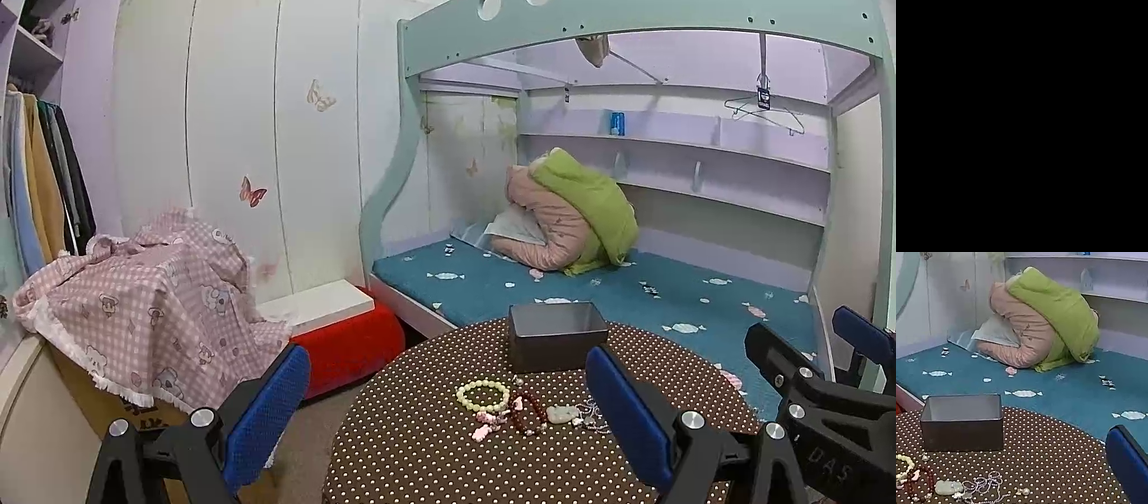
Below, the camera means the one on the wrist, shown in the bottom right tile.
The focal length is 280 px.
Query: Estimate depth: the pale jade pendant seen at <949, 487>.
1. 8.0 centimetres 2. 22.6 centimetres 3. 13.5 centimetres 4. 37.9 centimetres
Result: 4. 37.9 centimetres
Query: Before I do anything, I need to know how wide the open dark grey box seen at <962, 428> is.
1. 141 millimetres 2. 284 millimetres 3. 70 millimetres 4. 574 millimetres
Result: 1. 141 millimetres
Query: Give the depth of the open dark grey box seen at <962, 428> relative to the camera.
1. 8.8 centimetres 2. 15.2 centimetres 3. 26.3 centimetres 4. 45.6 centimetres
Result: 4. 45.6 centimetres
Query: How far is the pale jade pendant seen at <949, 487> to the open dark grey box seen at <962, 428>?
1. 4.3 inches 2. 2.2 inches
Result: 1. 4.3 inches
